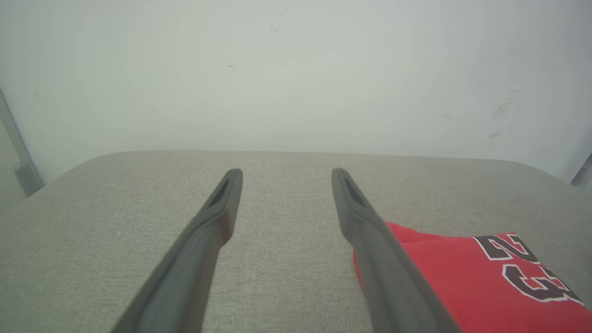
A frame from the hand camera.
Give me the depth of the spot at pixel (93, 245). Give it in cm. A rough figure will do. Format: JSON Answer: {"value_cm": 24}
distance from the spot at pixel (469, 77) to the spot at pixel (129, 181)? Give it in cm. A rough figure will do. Format: JSON Answer: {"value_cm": 86}
Determine whether the spot at pixel (471, 61) is positioned farther from the camera than the spot at pixel (504, 204). Format: JSON Answer: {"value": true}
What is the distance between the camera and the spot at pixel (469, 77)? Give it in cm. A rough figure will do. Format: JSON Answer: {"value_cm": 64}
Estimate how far the spot at pixel (471, 61) lies from the spot at pixel (349, 43) in the physical scene. Give it in cm. A rough figure will do. Format: JSON Answer: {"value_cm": 36}
Can you tell me whether the spot at pixel (129, 181) or the spot at pixel (197, 38) is closer to the camera? Format: JSON Answer: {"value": "spot at pixel (129, 181)"}
Depth reading at the spot at pixel (349, 43)? Give it in cm. A rough figure will do. Format: JSON Answer: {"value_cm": 57}
